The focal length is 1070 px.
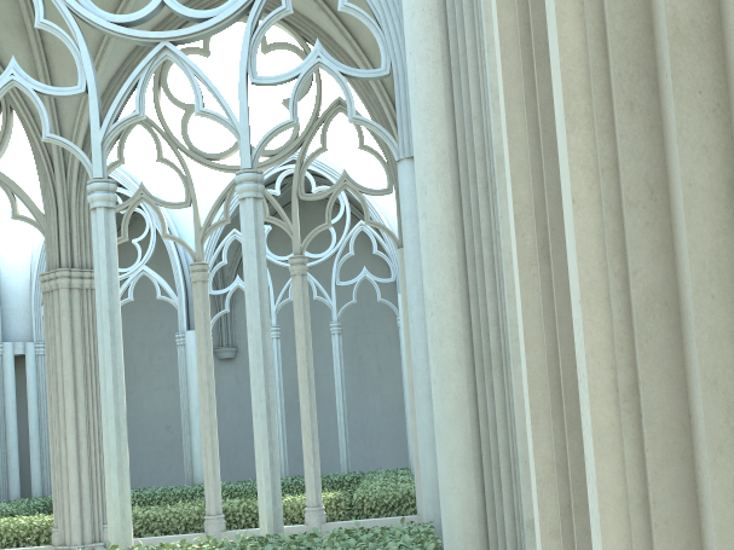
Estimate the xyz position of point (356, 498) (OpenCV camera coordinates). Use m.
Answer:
(-0.14, 2.94, 14.01)

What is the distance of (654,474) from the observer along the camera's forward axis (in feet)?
2.79

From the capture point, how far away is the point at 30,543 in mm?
14103

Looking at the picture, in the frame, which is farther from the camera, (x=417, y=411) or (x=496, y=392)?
(x=417, y=411)

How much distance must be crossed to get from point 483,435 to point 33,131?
36.1 feet

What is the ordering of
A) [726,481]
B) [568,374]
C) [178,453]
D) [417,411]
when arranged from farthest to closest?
[178,453], [417,411], [568,374], [726,481]

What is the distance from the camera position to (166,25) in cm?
1463

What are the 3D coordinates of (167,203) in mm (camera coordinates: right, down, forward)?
(-2594, -921, 14387)

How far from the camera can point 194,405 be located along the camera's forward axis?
22.1m

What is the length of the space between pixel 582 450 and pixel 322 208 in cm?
2602

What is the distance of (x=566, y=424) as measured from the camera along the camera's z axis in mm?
1263

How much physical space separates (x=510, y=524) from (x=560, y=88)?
3.68 metres

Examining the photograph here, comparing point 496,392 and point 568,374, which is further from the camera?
point 496,392

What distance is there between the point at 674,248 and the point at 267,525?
28.2 ft

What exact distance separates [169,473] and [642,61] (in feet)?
86.6

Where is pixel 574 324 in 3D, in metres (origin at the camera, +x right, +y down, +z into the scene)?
(0.18, 0.04, 0.94)

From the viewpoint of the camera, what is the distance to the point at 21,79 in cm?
972

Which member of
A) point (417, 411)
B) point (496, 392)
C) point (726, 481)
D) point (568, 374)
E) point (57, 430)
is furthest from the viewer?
point (57, 430)

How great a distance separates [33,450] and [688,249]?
22.6m

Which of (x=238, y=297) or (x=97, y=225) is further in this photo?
(x=238, y=297)

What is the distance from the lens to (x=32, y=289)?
75.4 ft

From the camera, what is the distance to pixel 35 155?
14.5m

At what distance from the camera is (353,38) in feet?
45.3
